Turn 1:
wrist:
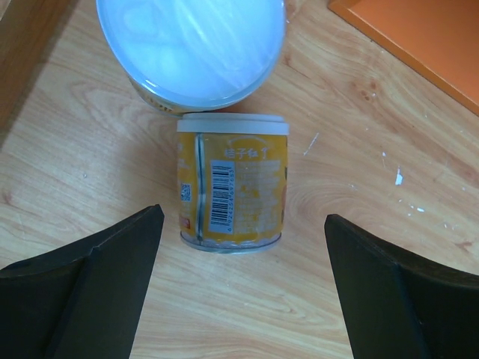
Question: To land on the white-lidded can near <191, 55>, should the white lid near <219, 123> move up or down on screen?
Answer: Up

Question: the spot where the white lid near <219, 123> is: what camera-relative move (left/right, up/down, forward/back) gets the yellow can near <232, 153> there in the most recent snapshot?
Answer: Left by 0.3 inches, then up by 0.6 inches, then back by 0.1 inches

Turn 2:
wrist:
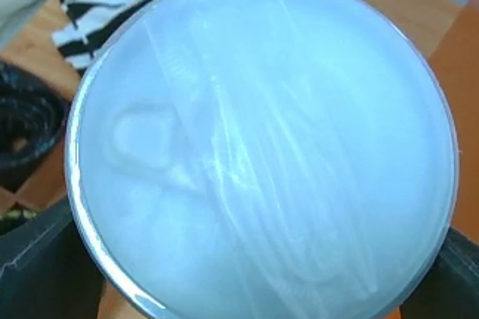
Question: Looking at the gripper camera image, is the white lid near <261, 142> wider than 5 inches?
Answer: No

